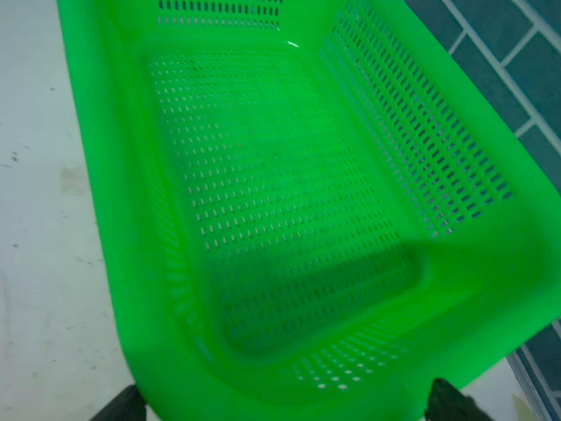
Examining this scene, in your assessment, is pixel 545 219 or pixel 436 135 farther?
pixel 436 135

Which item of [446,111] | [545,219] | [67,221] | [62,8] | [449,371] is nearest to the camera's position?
[449,371]

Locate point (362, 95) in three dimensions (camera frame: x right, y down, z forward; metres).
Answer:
(0.081, -0.105, 0.291)

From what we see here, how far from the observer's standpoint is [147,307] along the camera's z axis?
0.301ft

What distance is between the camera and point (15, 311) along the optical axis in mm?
165

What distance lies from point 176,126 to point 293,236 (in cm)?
13.3

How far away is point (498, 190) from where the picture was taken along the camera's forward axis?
19.5cm

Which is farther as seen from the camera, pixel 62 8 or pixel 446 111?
pixel 446 111

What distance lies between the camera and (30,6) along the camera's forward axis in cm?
29.5

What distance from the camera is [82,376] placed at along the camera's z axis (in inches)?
6.18

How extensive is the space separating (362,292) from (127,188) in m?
0.175

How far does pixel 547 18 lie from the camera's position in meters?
0.269

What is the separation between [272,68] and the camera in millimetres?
317

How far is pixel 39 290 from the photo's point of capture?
0.173m

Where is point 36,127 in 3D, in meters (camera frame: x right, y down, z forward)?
(-0.190, -0.060, 0.228)

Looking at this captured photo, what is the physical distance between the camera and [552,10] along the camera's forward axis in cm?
26.6

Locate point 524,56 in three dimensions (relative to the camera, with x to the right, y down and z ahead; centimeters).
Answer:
(23.7, -14.0, 28.7)

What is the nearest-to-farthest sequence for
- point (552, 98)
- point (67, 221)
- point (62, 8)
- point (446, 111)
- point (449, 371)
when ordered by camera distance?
point (449, 371) → point (62, 8) → point (67, 221) → point (446, 111) → point (552, 98)

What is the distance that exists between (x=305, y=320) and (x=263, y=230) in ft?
0.226

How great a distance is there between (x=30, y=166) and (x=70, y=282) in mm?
93

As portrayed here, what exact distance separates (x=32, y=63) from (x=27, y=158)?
0.331 feet

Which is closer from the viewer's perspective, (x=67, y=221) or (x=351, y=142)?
(x=67, y=221)

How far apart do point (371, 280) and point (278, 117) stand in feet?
0.545
